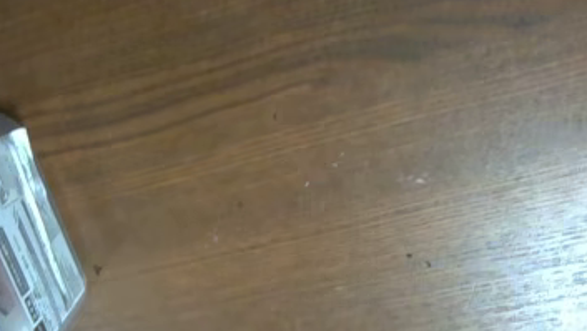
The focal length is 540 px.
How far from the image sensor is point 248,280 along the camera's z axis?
28.9 centimetres

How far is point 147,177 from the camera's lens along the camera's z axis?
0.273 m

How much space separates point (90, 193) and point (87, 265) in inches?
1.65

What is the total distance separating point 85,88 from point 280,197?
0.362 ft

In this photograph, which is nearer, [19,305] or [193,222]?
[19,305]

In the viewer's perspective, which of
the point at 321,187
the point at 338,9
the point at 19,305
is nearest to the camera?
the point at 19,305

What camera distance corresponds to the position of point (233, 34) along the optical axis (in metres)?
0.253

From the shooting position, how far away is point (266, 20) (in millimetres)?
251

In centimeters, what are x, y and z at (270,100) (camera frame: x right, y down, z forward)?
(-1.2, -3.1, 26.2)

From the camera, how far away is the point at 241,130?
0.266 metres

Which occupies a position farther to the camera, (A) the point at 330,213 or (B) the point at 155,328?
(B) the point at 155,328

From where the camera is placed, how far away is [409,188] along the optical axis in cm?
27.3

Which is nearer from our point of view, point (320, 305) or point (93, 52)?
point (93, 52)

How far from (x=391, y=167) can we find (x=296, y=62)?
0.228 feet

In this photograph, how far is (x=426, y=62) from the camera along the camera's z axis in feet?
0.839

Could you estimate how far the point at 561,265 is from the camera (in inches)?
11.20

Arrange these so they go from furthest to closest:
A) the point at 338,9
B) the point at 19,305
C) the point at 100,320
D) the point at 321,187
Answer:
1. the point at 100,320
2. the point at 321,187
3. the point at 338,9
4. the point at 19,305

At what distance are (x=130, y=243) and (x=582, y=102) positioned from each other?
0.772ft

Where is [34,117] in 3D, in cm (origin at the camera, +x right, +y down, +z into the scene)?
(-13.1, -2.4, 26.5)

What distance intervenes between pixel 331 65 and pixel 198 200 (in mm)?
95

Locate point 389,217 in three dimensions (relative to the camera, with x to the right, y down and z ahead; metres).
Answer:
(0.049, 0.026, 0.278)

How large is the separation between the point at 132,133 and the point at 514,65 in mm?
186

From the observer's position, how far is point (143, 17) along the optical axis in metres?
0.251
